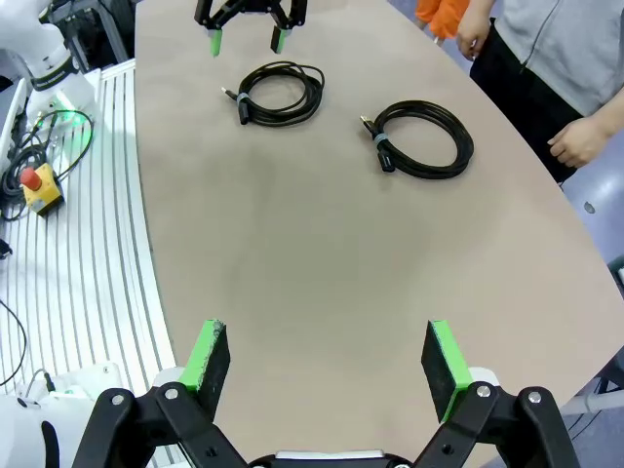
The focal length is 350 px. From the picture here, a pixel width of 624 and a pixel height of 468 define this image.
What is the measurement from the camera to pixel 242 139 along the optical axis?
489 mm

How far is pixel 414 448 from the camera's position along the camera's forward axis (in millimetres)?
314

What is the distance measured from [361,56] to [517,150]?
0.326 m

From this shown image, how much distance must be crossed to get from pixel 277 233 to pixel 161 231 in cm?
15.1

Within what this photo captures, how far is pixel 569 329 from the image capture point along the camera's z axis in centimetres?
36.8

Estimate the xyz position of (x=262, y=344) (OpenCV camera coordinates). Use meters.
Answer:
(-0.054, 0.110, 0.364)

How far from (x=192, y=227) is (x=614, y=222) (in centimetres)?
212.9

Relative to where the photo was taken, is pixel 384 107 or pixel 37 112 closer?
pixel 384 107

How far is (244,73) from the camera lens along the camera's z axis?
0.561 metres

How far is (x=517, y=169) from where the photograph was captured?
478mm

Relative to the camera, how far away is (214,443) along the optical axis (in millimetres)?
77

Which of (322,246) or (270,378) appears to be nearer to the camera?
(270,378)

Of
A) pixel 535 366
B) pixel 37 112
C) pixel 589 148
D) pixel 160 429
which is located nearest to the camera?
pixel 160 429

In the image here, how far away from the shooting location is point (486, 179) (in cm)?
46.6

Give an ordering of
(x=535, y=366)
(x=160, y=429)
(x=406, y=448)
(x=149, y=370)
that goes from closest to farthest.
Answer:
(x=160, y=429) → (x=406, y=448) → (x=535, y=366) → (x=149, y=370)

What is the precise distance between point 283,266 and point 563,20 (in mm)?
701

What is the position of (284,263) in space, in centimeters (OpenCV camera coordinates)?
(-3.3, 2.5, 40.6)

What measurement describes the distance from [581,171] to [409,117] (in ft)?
5.969

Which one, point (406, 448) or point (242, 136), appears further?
point (242, 136)

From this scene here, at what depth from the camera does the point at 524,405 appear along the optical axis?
85 millimetres

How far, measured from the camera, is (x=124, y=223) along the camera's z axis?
593 millimetres

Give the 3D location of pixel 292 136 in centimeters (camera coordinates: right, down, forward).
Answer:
(-2.9, -15.1, 49.2)

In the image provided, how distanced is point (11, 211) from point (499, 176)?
1.003 meters
